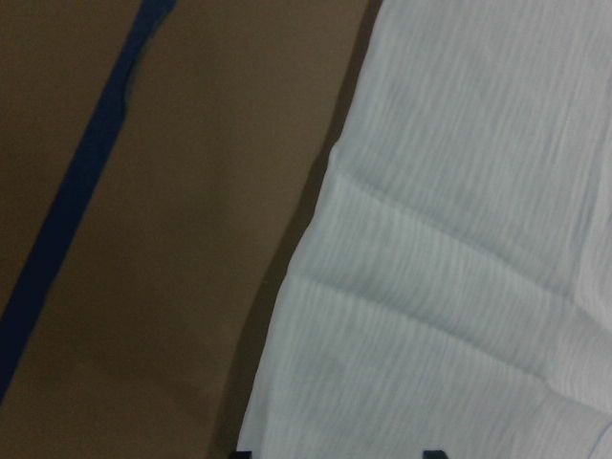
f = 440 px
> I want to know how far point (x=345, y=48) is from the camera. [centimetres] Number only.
18
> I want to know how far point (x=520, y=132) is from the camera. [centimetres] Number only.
22
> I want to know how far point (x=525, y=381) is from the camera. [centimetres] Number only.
22
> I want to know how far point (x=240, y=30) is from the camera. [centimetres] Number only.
17
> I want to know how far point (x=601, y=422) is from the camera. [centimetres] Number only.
24
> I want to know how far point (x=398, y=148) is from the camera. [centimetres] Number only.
19
